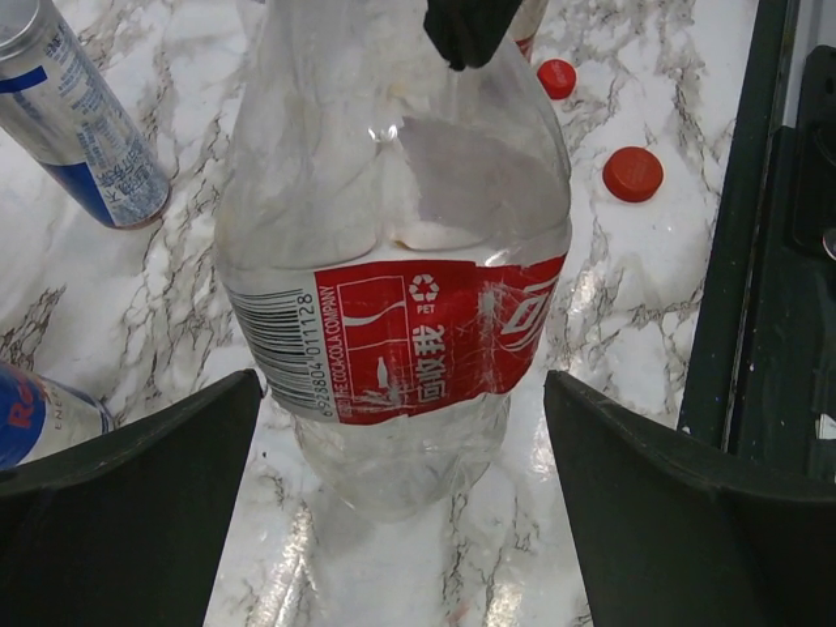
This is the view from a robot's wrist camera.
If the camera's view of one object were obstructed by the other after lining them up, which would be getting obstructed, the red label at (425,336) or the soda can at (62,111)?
the soda can
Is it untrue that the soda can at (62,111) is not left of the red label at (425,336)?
yes
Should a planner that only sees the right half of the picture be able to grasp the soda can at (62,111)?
no
